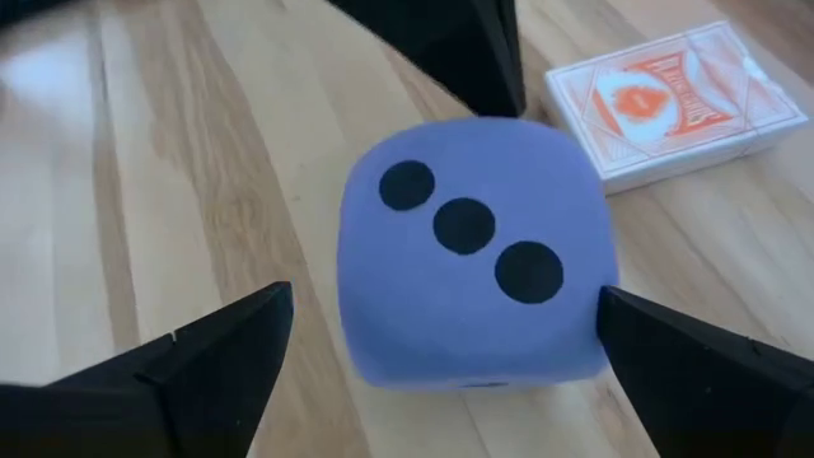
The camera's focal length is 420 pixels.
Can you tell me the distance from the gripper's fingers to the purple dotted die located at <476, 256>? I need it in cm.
1.4 centimetres
